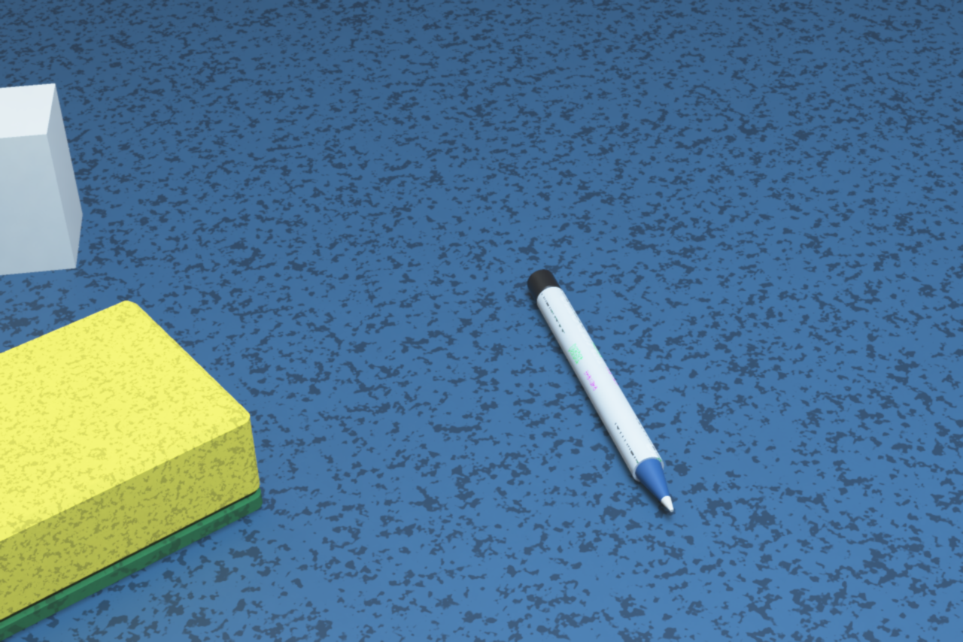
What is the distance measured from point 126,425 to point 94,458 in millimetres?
14

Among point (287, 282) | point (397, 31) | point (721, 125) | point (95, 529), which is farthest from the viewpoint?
point (397, 31)

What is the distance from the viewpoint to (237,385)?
503 mm

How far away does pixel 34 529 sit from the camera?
411mm

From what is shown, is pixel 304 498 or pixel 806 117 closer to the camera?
pixel 304 498

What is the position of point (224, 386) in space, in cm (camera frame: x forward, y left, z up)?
(50.3, 7.8, -2.0)

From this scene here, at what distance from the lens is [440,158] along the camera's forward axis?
605 millimetres

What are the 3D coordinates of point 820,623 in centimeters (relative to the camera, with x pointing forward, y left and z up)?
(42.0, -8.6, -7.7)

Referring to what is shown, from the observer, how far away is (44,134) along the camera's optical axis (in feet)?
1.720

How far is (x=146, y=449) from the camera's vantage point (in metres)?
0.429

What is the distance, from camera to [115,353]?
1.514 ft

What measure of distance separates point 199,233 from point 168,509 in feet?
0.514

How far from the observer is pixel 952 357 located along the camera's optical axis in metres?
0.504

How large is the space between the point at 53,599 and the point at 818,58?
14.96 inches

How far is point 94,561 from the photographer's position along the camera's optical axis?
429 mm

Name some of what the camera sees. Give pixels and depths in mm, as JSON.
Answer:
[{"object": "pen", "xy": [599, 385], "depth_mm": 484}]

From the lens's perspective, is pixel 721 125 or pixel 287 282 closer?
pixel 287 282

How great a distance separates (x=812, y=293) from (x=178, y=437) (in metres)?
0.215
